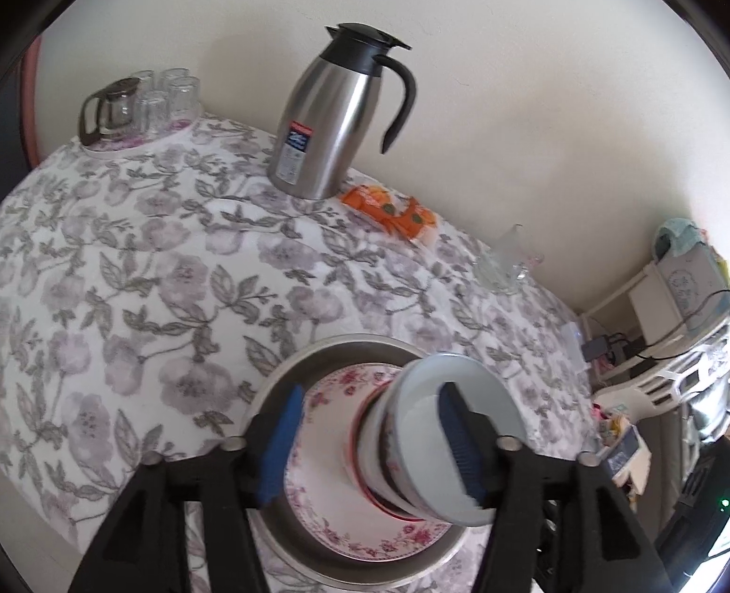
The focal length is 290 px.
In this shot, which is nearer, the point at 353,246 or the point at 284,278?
the point at 284,278

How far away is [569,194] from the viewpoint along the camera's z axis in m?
0.465

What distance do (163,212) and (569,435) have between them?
2.456 feet

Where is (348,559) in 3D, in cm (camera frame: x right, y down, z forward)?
(-1.4, 20.0, 15.2)

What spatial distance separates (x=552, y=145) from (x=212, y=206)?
0.588m

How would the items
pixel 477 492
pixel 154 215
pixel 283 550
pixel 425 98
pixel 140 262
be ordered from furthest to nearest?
pixel 425 98 → pixel 154 215 → pixel 140 262 → pixel 283 550 → pixel 477 492

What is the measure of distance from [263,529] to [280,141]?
0.443 m

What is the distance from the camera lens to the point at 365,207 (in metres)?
0.421

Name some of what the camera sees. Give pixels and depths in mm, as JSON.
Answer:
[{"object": "pan", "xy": [351, 341], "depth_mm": 258}, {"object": "plate", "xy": [322, 414], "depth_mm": 230}]

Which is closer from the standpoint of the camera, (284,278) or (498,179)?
(284,278)

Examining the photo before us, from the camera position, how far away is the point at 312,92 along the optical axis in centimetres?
30.0

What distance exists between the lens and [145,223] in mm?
281

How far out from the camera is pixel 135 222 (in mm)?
277

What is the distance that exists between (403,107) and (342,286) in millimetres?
244

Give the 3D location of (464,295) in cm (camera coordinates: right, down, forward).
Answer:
(15.9, -0.3, 44.6)

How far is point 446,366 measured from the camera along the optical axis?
181mm

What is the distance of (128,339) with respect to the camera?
0.215 metres

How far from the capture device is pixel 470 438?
0.263 feet
